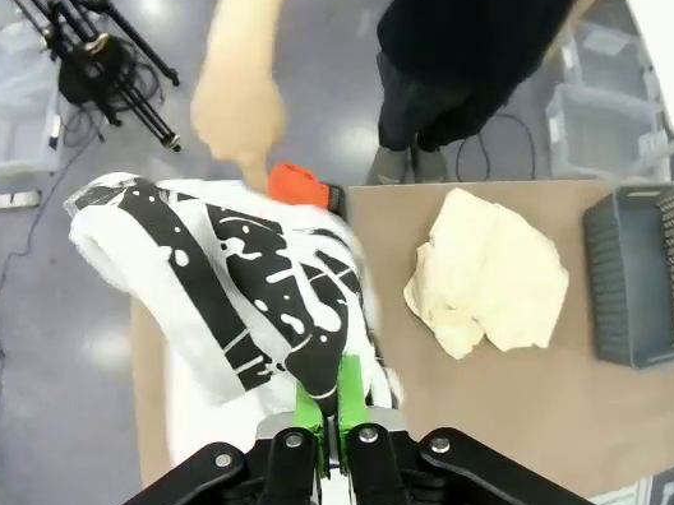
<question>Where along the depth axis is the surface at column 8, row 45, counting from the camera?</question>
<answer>About 1.714 m from the camera.</answer>
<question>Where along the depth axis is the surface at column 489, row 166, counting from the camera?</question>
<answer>About 1.700 m from the camera.</answer>
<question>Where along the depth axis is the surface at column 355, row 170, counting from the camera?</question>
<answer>About 1.685 m from the camera.</answer>
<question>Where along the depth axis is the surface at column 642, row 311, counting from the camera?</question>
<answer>About 0.745 m from the camera.</answer>
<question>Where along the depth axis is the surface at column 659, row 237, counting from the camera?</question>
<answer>About 0.766 m from the camera.</answer>
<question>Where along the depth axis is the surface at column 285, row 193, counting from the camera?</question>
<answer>About 0.626 m from the camera.</answer>
